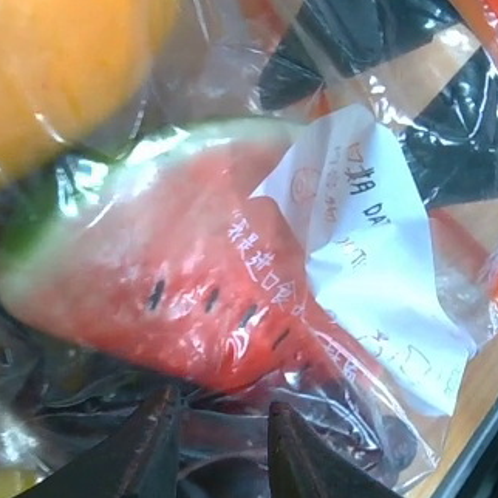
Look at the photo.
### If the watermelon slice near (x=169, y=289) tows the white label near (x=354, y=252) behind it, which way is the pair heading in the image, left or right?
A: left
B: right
A

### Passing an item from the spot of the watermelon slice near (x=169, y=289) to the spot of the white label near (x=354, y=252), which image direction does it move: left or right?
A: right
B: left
A

